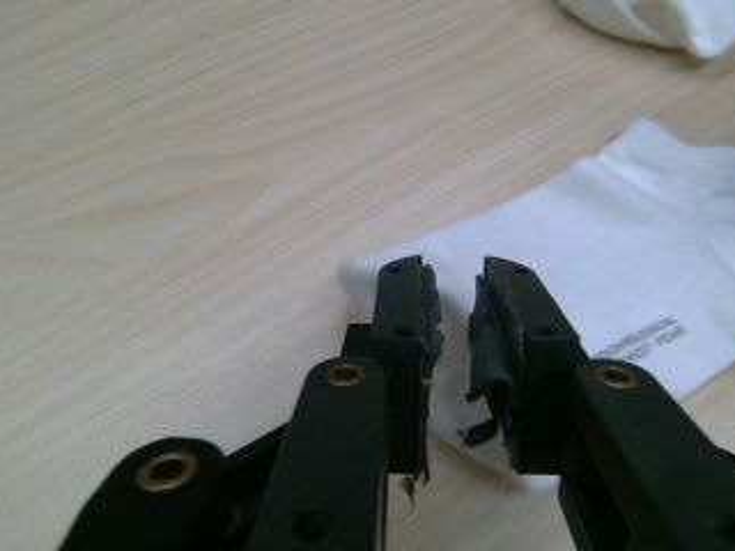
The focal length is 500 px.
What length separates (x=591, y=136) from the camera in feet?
0.614

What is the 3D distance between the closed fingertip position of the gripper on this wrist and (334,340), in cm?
4.6

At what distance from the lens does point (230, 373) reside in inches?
5.61

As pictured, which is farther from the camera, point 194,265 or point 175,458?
point 194,265

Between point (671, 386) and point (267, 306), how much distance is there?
0.116 metres

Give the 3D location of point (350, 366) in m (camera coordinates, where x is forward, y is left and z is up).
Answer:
(0.074, 0.002, -0.013)

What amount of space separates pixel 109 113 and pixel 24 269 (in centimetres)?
6.8

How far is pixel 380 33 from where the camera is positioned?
8.59 inches

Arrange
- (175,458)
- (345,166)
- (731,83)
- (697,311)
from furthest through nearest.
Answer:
(731,83), (345,166), (697,311), (175,458)

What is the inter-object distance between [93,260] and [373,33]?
0.145 metres

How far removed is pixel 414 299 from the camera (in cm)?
9.0

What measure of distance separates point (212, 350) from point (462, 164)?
106 mm

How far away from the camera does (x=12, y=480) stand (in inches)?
5.12

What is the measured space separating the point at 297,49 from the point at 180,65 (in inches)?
1.86

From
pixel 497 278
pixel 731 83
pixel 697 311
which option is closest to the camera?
pixel 497 278

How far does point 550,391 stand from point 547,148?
134 millimetres

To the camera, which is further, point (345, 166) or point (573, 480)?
point (345, 166)

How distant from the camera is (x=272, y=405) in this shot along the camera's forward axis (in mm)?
138

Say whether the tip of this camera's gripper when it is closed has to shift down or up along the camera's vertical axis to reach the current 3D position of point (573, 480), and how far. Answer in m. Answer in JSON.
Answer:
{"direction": "down", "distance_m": 0.024}

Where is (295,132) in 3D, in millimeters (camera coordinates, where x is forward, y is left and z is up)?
(188, 26, 53)

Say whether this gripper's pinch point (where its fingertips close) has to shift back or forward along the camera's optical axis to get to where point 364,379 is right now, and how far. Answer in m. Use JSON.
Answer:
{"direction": "back", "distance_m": 0.041}

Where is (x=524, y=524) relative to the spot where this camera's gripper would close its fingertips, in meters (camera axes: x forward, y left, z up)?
(0.009, -0.020, -0.055)

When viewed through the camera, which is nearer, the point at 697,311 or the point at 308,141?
the point at 697,311

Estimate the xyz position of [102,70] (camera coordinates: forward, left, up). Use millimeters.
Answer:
(205, 104, 81)

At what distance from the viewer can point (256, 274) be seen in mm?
158

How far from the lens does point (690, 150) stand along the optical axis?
178 millimetres

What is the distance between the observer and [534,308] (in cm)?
8.3
